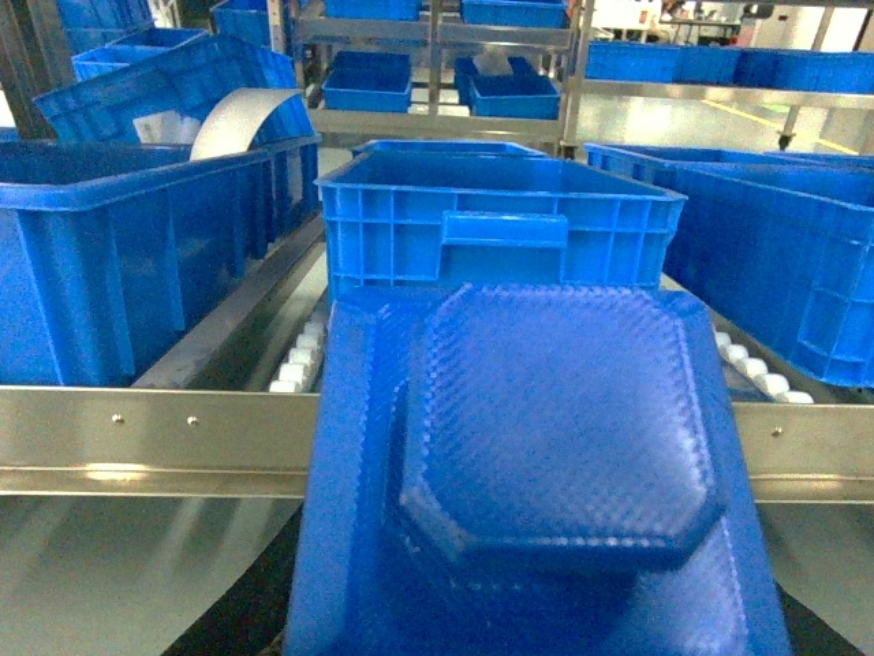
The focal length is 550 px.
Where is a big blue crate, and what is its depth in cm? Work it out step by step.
Position in the image: (444, 219)
Edge pixels: (327, 225), (677, 215)
Apparent size = √((677 − 327)² + (225 − 215)²) = 350 px
Physical size ≈ 30.4 cm
Distance from the camera = focal length × physical size / apparent size = 550 × 30.4 / 350 = 47.8 cm
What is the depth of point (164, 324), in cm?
51.0
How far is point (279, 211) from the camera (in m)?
0.915
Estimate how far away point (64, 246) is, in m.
0.378
